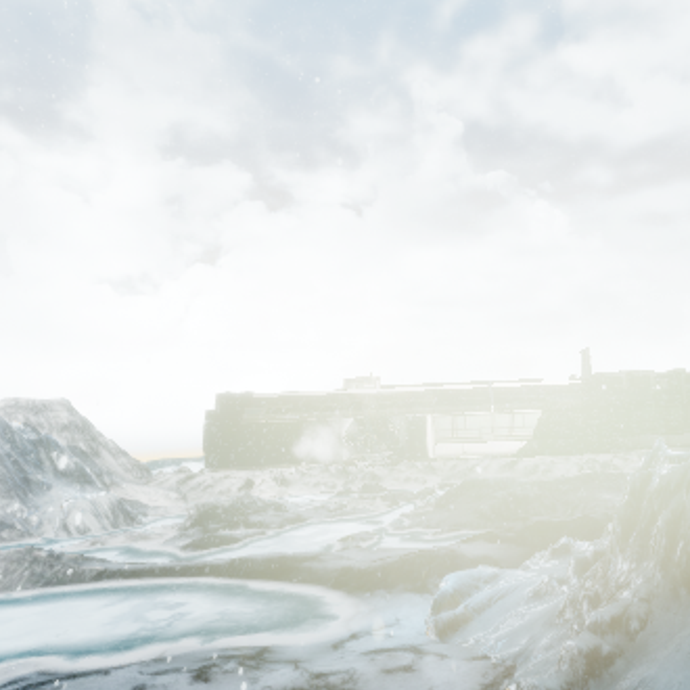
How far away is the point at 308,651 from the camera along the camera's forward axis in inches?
486

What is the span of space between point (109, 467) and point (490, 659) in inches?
1257

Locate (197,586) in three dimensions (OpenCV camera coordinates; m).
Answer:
(-3.77, 6.60, 18.86)

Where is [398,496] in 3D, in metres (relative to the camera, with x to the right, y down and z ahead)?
(2.70, 7.27, 31.25)

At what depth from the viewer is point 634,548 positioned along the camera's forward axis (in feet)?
29.5

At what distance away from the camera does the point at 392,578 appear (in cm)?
1623

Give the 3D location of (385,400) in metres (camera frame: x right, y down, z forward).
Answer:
(2.98, 3.85, 44.03)

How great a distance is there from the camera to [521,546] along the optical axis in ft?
57.5

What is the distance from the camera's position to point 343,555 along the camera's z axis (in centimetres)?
1933

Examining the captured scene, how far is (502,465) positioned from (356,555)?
1938 centimetres

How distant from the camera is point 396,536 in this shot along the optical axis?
2360 centimetres

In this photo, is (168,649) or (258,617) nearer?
(168,649)

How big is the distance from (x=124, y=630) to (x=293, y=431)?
26.9m

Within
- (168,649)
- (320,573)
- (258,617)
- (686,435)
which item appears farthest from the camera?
(686,435)

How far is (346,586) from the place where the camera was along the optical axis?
16671mm

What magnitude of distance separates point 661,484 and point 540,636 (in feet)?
10.8

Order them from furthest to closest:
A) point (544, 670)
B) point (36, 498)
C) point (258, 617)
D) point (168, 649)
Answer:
point (36, 498), point (258, 617), point (168, 649), point (544, 670)

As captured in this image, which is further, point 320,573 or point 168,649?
point 320,573

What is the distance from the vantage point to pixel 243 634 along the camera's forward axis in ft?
47.6

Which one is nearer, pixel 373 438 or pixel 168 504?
pixel 168 504

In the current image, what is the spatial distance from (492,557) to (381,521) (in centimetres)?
1019

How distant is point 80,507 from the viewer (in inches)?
1144

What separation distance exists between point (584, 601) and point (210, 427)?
36.2 m
